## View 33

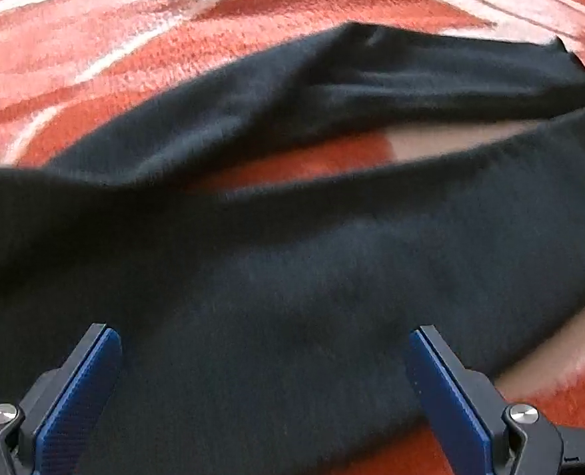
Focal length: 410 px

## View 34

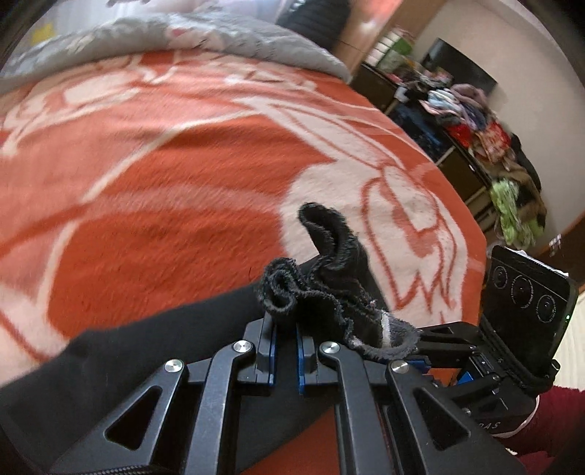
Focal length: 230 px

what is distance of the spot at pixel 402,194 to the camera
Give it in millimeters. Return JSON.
{"answer_mm": 441}
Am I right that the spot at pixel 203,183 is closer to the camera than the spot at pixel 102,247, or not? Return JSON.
{"answer": false}
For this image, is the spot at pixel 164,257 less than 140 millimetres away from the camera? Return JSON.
{"answer": false}
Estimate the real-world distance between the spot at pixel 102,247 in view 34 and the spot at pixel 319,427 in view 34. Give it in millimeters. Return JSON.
{"answer_mm": 281}
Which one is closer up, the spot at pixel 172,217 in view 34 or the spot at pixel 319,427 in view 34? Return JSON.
{"answer": "spot at pixel 319,427 in view 34"}
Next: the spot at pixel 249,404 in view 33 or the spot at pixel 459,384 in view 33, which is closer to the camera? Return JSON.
{"answer": "spot at pixel 459,384 in view 33"}
